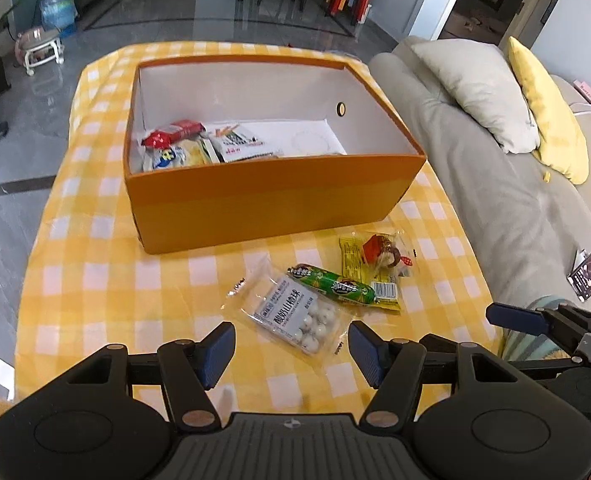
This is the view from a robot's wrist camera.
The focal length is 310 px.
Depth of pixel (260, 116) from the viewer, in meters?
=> 0.445 m
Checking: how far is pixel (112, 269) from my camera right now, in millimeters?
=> 276 mm
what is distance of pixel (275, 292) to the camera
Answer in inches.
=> 11.4 in
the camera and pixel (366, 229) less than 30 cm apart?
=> no
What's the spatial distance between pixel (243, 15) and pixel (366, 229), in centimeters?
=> 235.3 cm
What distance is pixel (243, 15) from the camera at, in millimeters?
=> 1923 mm
